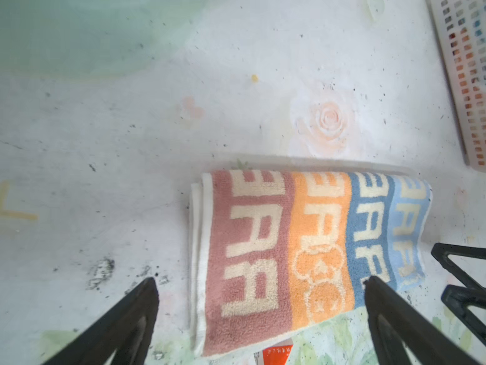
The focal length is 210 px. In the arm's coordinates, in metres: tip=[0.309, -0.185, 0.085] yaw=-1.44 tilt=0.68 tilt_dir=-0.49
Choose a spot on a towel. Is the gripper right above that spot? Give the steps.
Towel: pixel (294, 235)
Where the gripper would land: (222, 253)
Error right in the picture ≈ 0.062 m
Error up in the picture ≈ 0.006 m
Picture right, in the arm's axes = (cos(yaw), sin(yaw)) = (cos(-1.44), sin(-1.44)) = (0.130, -0.991)
Picture up, in the arm's axes = (-sin(yaw), cos(yaw)) = (0.991, 0.130)
Move = error right × picture right + error up × picture up = 0.062 × (0.130, -0.991) + 0.006 × (0.991, 0.130) = (0.014, -0.061) m
Target = tip + move = (0.309, -0.185) + (0.014, -0.061) = (0.323, -0.246) m
Distance to move = √(0.014² + (-0.061)²) = 0.063 m
Lined up (within 0.02 m)? 0.063 ≥ 0.02, so no
